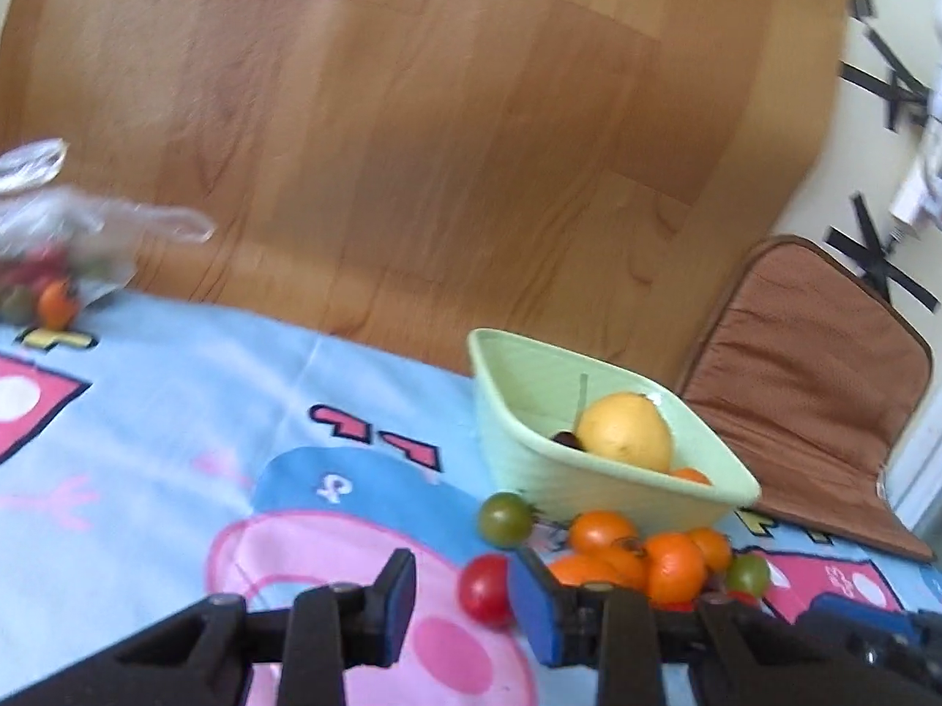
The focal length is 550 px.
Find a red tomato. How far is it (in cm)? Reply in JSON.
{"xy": [484, 601], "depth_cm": 20.6}
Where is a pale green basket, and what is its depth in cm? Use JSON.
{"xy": [524, 379], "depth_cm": 40.1}
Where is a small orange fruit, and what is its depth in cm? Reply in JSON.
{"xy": [719, 560], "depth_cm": 27.8}
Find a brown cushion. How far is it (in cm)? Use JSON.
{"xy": [809, 372], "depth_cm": 49.4}
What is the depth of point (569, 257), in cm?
44.1
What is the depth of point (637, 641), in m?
0.08
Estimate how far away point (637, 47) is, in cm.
32.7
